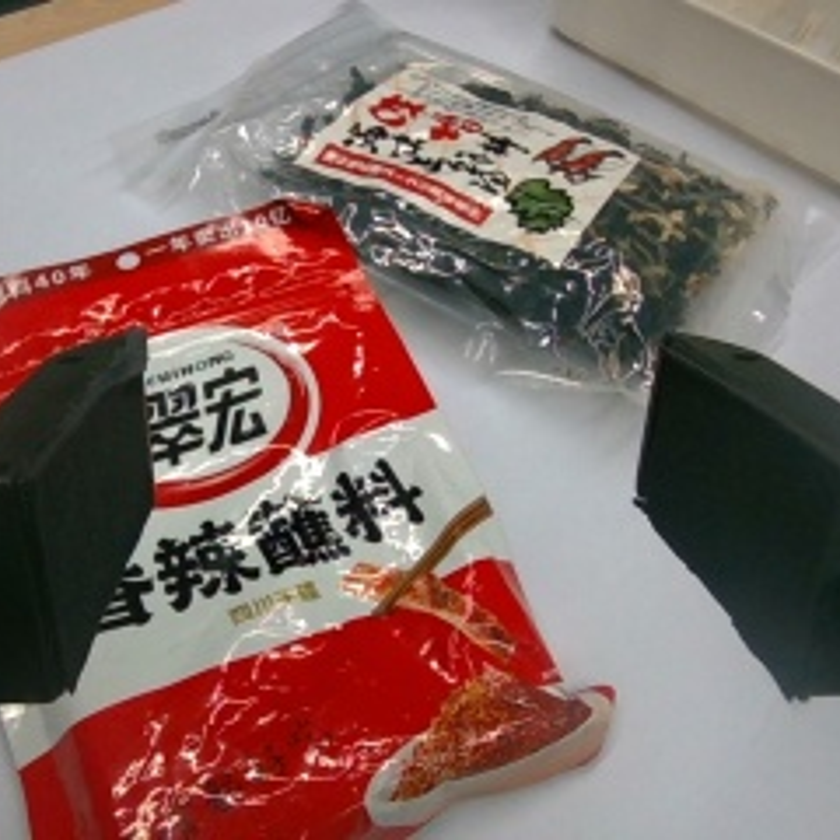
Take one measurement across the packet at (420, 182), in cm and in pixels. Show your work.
Real size ~ 26.5 cm
Opposite edges: (222, 92), (767, 340)
Size in the image = sqrt((767 - 222)**2 + (340 - 92)**2) = 599 px
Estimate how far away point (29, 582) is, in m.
0.075
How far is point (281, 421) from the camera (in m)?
0.251
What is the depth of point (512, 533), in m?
0.243
